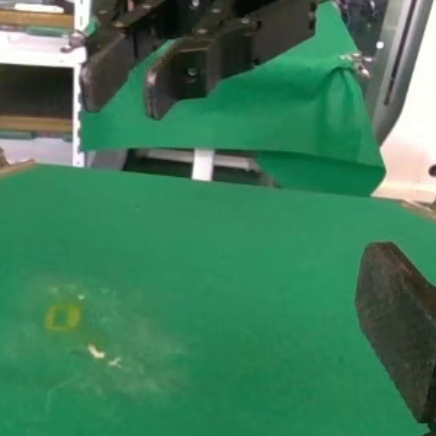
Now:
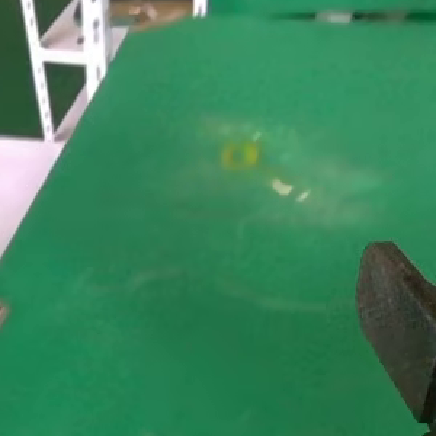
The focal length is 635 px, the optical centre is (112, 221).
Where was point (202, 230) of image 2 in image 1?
[14, 397]
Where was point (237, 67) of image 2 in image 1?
[76, 221]
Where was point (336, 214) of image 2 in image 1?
[141, 381]
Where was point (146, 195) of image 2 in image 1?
out of view
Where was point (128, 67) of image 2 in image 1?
out of view
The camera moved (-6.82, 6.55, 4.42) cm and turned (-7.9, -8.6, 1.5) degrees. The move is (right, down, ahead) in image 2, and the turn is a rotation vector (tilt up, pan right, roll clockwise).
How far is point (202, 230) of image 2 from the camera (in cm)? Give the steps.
Same point in image 1: (14, 397)
Lens distortion: small
Without the rotation = (14, 397) rotated by (7.9, 8.6, -1.5) degrees = (115, 305)
Shift in x = 115 − 202 = -87 px
Pixels from centre = 115 − 112 = 3 px
Depth = (focal length × move right − pixels from centre × move ahead) / shift = (635 × (-6.82) − 3 × 4.42) / (-87) = (-4330.7 − 13.26) / (-87) = -4343.96 / (-87) = 49.9 cm
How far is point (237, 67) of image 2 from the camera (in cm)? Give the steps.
Same point in image 1: (76, 221)
Lens distortion: small
Without the rotation = (76, 221) rotated by (7.9, 8.6, -1.5) degrees = (171, 132)
Shift in x = 171 − 237 = -66 px
Pixels from centre = 171 − 112 = 59 px
Depth = (focal length × move right − pixels from centre × move ahead) / shift = (635 × (-6.82) − 59 × 4.42) / (-66) = (-4330.7 − 260.78) / (-66) = -4591.48 / (-66) = 69.6 cm
